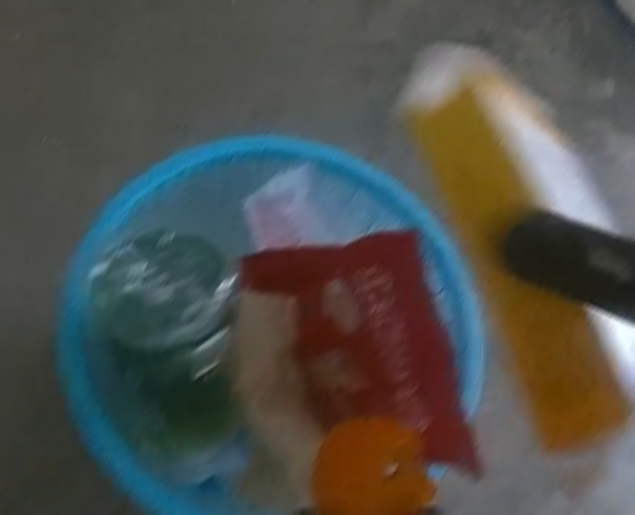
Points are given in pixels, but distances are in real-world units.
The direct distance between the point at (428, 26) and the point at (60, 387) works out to 64.8 cm.
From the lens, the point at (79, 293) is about 32.4 cm away.
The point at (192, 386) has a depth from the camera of 29.5 cm.
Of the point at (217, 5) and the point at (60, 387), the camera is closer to the point at (60, 387).
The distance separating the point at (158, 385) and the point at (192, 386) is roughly 1.9 cm.
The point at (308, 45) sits 72.1 cm from the camera.
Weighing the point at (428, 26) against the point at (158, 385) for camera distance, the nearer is the point at (158, 385).
